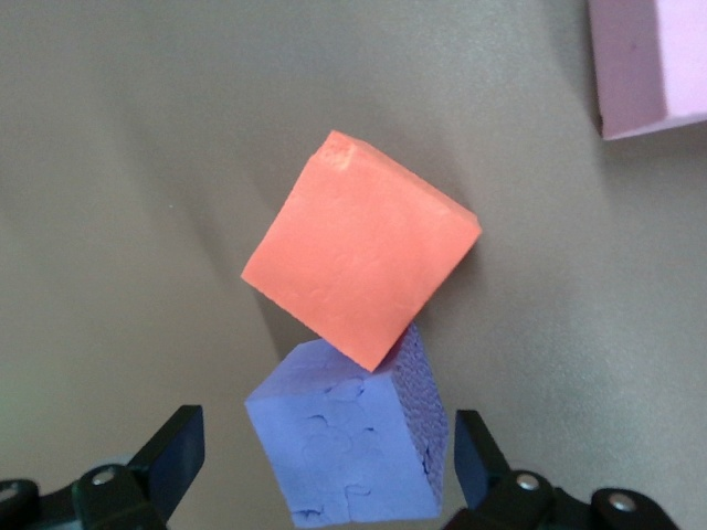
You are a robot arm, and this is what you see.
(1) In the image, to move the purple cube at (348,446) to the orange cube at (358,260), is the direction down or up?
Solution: up
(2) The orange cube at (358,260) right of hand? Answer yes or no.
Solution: yes
